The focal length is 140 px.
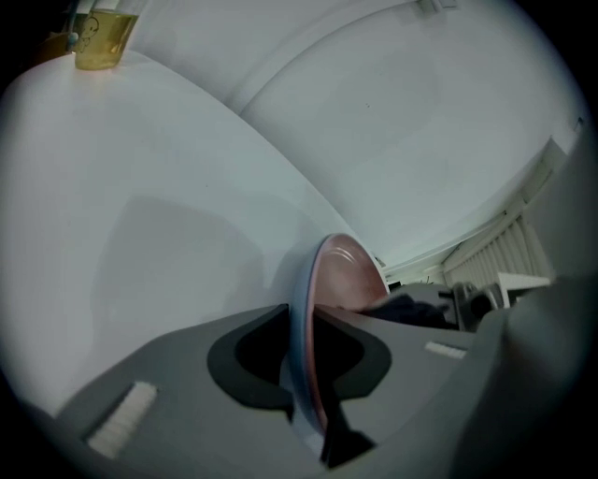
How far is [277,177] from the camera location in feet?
0.680

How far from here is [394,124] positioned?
25.2cm

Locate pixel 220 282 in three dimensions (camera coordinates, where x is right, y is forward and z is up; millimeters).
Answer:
(-53, 88, -31)

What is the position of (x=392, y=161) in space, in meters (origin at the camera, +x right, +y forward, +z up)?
(0.286, 0.342, 0.226)

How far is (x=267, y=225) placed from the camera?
0.150 metres

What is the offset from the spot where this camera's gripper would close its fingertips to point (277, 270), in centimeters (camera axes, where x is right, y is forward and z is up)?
(-2.6, 2.6, 2.1)

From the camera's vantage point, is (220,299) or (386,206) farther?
(386,206)

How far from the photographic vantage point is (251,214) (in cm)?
13.7

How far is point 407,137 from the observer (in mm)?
273

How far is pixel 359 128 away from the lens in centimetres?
27.0

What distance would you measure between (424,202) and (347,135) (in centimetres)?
51.0

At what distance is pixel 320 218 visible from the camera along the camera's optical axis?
0.280 metres

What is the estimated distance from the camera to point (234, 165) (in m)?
0.144

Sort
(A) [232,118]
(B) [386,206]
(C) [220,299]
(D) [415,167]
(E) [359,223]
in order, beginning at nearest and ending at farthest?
(C) [220,299]
(A) [232,118]
(D) [415,167]
(B) [386,206]
(E) [359,223]

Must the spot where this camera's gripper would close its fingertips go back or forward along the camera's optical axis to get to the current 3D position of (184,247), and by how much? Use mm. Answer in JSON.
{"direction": "back", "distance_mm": 33}

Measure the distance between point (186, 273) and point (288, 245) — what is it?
0.109m

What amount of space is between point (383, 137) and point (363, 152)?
0.215 feet

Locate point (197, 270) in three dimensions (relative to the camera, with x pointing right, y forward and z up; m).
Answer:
(-0.064, 0.079, -0.022)

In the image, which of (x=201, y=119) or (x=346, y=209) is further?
(x=346, y=209)

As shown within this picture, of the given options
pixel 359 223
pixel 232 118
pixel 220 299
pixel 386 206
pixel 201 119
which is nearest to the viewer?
pixel 220 299

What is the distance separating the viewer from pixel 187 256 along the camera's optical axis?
7.7cm

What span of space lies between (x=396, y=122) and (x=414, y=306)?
407mm

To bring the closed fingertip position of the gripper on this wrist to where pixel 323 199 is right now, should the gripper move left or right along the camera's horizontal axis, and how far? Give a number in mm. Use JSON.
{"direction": "right", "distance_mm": 61}

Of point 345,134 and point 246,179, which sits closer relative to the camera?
point 246,179

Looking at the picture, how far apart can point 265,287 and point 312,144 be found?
0.334 meters

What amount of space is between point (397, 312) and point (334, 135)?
0.360 meters

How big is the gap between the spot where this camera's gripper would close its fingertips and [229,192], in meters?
0.121
